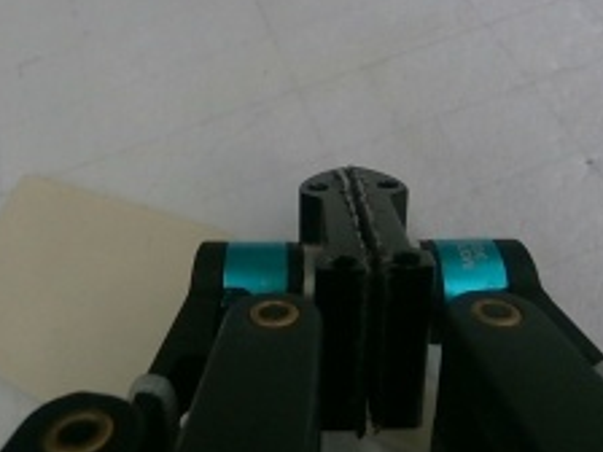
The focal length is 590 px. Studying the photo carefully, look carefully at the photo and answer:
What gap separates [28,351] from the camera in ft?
0.365

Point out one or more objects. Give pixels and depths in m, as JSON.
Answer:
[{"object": "blade", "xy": [71, 278], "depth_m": 0.117}]

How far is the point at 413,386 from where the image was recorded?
75 mm

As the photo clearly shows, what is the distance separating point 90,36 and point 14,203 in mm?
52

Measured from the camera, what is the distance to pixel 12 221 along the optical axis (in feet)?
0.413

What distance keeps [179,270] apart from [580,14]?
108 millimetres

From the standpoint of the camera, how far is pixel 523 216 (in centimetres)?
11.2

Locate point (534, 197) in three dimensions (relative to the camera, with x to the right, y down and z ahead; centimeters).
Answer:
(4.5, -0.6, 11.4)

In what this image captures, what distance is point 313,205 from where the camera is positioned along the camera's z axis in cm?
8.9

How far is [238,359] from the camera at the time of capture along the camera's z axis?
0.058m

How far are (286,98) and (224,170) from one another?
0.023 m

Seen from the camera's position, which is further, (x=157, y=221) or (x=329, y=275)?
(x=157, y=221)

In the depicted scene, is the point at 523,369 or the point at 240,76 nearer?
the point at 523,369

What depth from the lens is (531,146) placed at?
4.69 inches

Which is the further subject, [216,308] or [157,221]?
[157,221]

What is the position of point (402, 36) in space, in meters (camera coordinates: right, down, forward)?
(0.024, -0.045, 0.138)

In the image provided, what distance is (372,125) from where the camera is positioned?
0.415ft

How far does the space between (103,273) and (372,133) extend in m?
0.063
